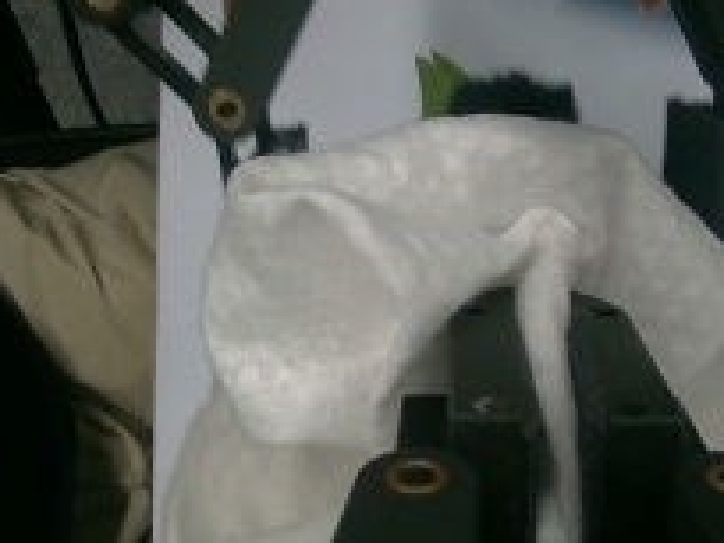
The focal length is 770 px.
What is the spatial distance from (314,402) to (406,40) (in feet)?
0.712

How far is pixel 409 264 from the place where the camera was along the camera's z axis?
0.093m

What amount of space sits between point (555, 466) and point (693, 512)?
0.021 metres

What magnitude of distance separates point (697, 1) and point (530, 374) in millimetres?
84

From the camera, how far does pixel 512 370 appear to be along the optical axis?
0.081 meters

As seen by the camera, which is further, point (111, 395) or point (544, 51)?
point (111, 395)

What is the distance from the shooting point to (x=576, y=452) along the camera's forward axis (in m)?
0.082

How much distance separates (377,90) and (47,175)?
21.3cm

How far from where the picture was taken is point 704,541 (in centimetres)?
5.9

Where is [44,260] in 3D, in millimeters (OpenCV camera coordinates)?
(-143, -5, 370)

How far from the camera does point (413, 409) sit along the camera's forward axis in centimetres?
8.7

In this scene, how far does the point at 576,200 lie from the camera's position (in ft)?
0.352

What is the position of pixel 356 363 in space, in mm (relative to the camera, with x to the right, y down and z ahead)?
(0, 12, 97)

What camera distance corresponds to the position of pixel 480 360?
8.4 cm

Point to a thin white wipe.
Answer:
(413, 278)

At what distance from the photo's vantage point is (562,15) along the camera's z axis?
0.287 meters

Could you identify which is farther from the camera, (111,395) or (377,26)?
(111,395)

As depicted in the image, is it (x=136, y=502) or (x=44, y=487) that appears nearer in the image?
(x=44, y=487)
